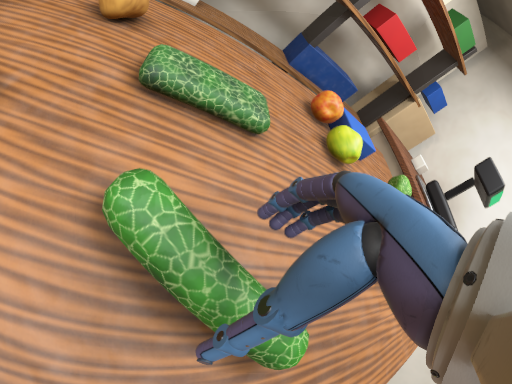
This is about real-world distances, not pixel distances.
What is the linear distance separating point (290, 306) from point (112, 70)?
399mm

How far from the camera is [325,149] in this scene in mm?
645

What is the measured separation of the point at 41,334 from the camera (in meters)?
0.111

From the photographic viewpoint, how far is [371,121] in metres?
1.769

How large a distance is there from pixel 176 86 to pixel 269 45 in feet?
4.043

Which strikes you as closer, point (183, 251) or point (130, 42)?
point (183, 251)

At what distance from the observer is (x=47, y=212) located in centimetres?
16.3

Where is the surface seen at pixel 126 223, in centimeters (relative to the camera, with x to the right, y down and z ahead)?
(-10.6, 2.6, 16.8)

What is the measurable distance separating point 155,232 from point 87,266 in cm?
8.9

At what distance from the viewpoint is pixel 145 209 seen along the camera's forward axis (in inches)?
6.85

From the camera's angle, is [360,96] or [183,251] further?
[360,96]

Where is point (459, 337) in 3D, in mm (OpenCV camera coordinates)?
(49, 35, 32)

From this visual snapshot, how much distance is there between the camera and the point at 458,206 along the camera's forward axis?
5.166ft

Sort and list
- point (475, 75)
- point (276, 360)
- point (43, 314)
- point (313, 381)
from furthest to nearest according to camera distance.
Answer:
point (475, 75) → point (313, 381) → point (276, 360) → point (43, 314)

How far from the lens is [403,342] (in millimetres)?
482

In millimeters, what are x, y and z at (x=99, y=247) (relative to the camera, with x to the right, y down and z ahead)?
(-156, 55, 189)

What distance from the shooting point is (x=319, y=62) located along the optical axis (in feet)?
4.162

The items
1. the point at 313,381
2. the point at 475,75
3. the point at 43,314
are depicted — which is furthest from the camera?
the point at 475,75

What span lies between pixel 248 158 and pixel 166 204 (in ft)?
0.758

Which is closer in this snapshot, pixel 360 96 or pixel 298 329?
pixel 298 329

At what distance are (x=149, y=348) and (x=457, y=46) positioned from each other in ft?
6.889

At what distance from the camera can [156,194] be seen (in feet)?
0.607

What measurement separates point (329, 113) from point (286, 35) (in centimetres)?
132.9
